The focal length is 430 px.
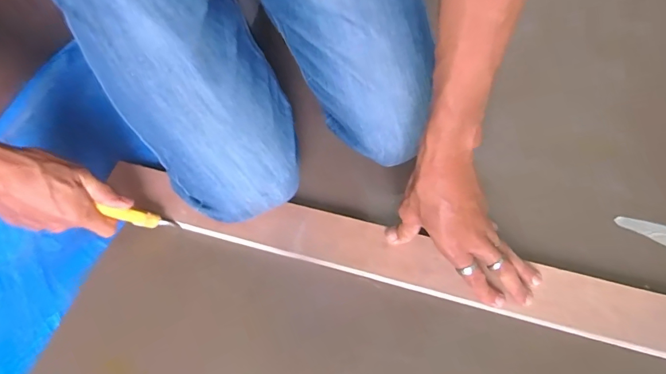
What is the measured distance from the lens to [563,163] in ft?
1.675

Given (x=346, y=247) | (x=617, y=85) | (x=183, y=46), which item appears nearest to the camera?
(x=183, y=46)

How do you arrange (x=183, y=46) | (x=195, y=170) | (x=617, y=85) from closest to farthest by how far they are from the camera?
(x=183, y=46), (x=195, y=170), (x=617, y=85)

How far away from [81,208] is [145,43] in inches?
7.12

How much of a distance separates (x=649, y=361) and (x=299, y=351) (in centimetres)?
35.7

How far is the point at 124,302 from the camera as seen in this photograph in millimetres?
488

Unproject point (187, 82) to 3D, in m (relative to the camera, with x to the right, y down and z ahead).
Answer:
(-0.124, -0.089, 0.379)

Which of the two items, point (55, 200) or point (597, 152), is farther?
point (597, 152)

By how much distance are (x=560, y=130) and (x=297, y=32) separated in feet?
1.099

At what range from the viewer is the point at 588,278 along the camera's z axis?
16.68 inches

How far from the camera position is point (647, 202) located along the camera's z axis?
1.532 ft

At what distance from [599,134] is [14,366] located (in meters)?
0.689

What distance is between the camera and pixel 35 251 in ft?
1.606

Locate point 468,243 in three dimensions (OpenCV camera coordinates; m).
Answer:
(0.125, 0.052, 0.393)

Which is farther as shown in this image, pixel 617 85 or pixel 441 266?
pixel 617 85

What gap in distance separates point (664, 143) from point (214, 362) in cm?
57.7

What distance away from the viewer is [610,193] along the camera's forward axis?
0.481 metres

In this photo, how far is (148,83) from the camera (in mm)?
387

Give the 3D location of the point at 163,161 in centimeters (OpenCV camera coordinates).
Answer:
(-16.4, -2.5, 43.1)

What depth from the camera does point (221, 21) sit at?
0.418m

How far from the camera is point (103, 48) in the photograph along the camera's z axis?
0.384m

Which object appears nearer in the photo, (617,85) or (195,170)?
(195,170)

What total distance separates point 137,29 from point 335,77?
0.178m
